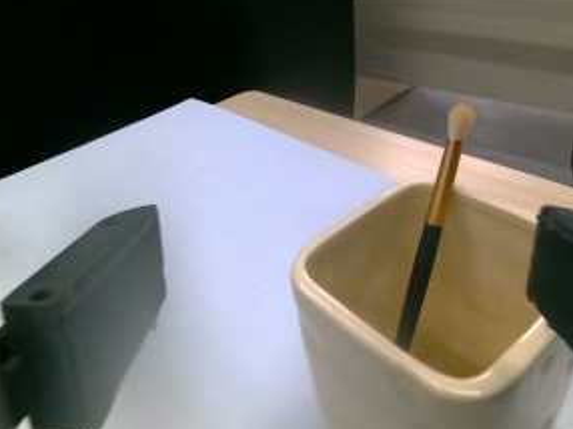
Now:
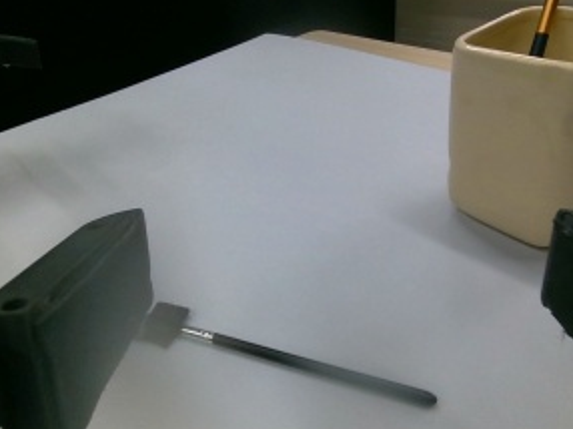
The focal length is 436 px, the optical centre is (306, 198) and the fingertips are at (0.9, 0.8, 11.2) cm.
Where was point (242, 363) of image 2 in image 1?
out of view
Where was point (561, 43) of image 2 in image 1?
[464, 233]
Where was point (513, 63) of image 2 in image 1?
[363, 347]
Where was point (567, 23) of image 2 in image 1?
[467, 210]
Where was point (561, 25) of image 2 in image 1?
[460, 210]
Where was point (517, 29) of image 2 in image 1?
[406, 205]
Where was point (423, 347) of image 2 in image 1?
out of view
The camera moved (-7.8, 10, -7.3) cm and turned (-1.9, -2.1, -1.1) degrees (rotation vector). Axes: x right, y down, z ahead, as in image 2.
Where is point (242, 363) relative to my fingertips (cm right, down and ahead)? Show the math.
Match in image 1: out of view, so can't triangulate
Depth ≈ 21.8 cm
Right of the camera = (x - centre x) × depth / focal length = (242 - 306) × 21.8 / 436 = -3.2 cm
Down from the camera = (y - centre y) × depth / focal length = (363 - 198) × 21.8 / 436 = 8.2 cm
From the fingertips = (right, down, depth) - fingertips = (-3.2, 8.2, 21.8) - (0.9, 0.8, 11.2) = (-4.1, 7.4, 10.6) cm
Would closing now pinch that exact spot? no
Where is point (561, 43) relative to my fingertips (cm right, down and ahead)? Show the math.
Match in image 1: (464, 233)
Lens distortion: small
Corrected for the turn = (464, 233) rotated by (1.9, 2.1, 1.1) degrees = (481, 222)
Disparity in y = 222 - 43 = 179 px
Pixels from centre = 222 - 198 = 24 px
Depth = (focal length × move down - pixels from centre × move ahead) / disparity = (436 × 10 - 24 × (-7.3)) / 179 = (4360 - (-175.2)) / 179 = 4535.2 / 179 = 25.3 cm
Right of the camera ≈ 14.9 cm
Down from the camera ≈ -9.1 cm
From the fingertips = (right, down, depth) - fingertips = (14.9, -9.1, 25.3) - (0.9, 0.8, 11.2) = (14.0, -9.9, 14.1) cm
Would closing now pinch that exact spot? no
